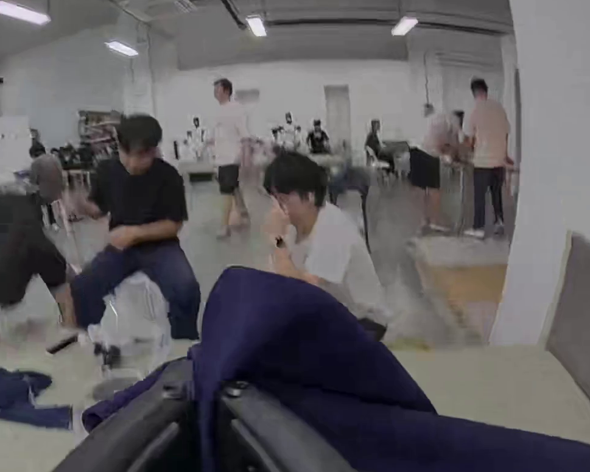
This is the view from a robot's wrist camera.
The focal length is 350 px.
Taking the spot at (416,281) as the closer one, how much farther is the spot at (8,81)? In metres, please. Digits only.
4.16
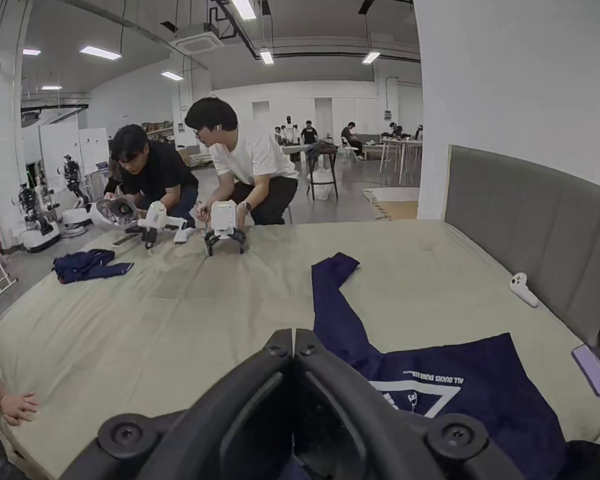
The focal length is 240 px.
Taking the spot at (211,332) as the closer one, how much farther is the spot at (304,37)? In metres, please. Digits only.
6.08
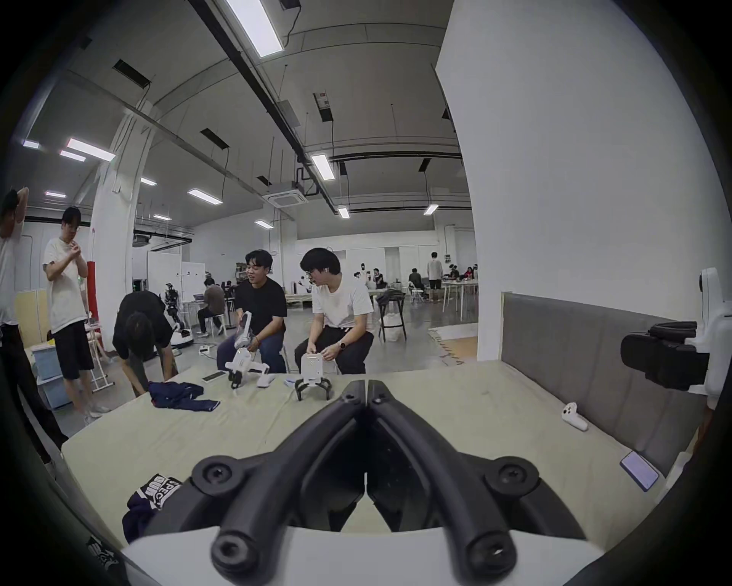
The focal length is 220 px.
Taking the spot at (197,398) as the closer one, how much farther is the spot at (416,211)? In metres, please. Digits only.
7.85
